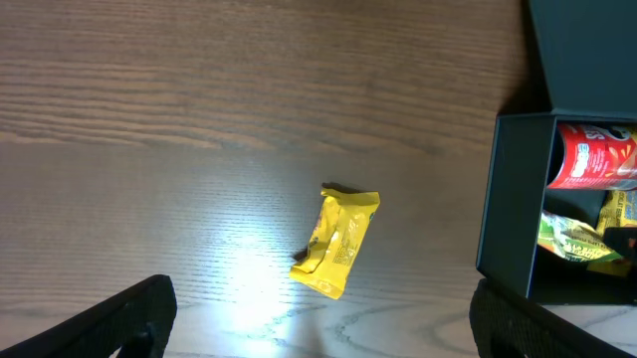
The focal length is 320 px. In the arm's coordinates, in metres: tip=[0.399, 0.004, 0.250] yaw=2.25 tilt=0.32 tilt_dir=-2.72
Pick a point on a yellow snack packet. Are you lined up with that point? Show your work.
Yellow snack packet: at (321, 271)
Going straight down, the gripper lands at: (300, 176)
Offset right in the image ≈ 0.022 m
Offset up in the image ≈ -0.097 m
Image right, in the arm's axes = (cos(yaw), sin(yaw)) = (cos(2.25), sin(2.25)) = (-0.628, 0.778)
Image up, in the arm's axes = (-sin(yaw), cos(yaw)) = (-0.778, -0.628)
Move = offset right × image right + offset up × image up = 0.022 × (-0.628, 0.778) + (-0.097) × (-0.778, -0.628) = (0.062, 0.078) m
Target = tip + move = (0.399, 0.004) + (0.062, 0.078) = (0.461, 0.082) m
Distance to move = √(0.062² + 0.078²) = 0.100 m
Lined up (within 0.02 m)? 0.100 ≥ 0.02, so no
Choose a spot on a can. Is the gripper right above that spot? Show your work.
Can: at (593, 149)
Going straight down, the gripper lands at: (300, 176)
Offset right in the image ≈ 0.268 m
Offset up in the image ≈ 0.034 m
Image right, in the arm's axes = (cos(yaw), sin(yaw)) = (cos(2.25), sin(2.25)) = (-0.628, 0.778)
Image up, in the arm's axes = (-sin(yaw), cos(yaw)) = (-0.778, -0.628)
Move = offset right × image right + offset up × image up = 0.268 × (-0.628, 0.778) + 0.034 × (-0.778, -0.628) = (-0.195, 0.187) m
Target = tip + move = (0.399, 0.004) + (-0.195, 0.187) = (0.204, 0.191) m
Distance to move = √((-0.195)² + 0.187²) = 0.270 m
Lined up (within 0.02 m)? 0.270 ≥ 0.02, so no
